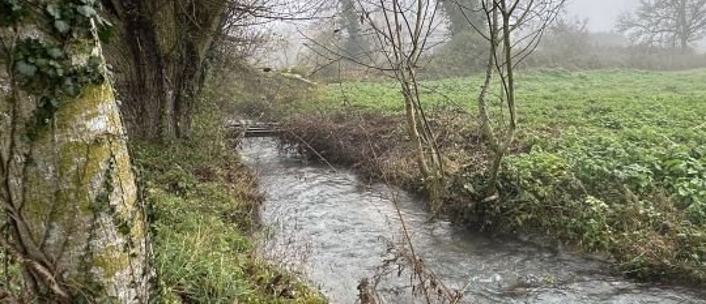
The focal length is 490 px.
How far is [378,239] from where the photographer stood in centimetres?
723

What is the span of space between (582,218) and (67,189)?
590 cm

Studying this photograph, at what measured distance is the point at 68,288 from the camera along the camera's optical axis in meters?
3.14

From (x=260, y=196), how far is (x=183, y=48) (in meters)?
3.20

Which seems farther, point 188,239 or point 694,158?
point 694,158

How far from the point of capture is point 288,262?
6410 mm

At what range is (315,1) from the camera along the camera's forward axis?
1115 cm

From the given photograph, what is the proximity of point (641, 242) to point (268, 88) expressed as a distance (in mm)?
14553

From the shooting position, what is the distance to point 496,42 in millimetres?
6440

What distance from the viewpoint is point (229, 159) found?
10348mm

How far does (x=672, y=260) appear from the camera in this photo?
5.34 m

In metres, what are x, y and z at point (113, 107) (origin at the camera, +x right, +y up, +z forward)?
(-1.32, 0.26, 3.10)

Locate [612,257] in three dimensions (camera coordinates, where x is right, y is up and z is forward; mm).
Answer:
(3349, -1371, 5874)

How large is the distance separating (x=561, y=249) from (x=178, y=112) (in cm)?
742

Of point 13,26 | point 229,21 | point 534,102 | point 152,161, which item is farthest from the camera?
point 534,102

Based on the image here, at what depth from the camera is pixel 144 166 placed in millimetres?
8404

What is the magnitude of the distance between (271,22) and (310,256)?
7.08 m

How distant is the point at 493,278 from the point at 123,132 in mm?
4413

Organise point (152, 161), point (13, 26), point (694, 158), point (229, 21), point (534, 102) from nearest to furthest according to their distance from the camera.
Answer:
point (13, 26)
point (694, 158)
point (152, 161)
point (229, 21)
point (534, 102)

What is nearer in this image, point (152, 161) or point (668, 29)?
point (152, 161)

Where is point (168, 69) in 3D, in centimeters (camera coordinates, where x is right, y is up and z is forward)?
(-320, 151, 956)

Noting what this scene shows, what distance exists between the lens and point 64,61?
2835mm

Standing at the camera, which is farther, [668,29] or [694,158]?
[668,29]
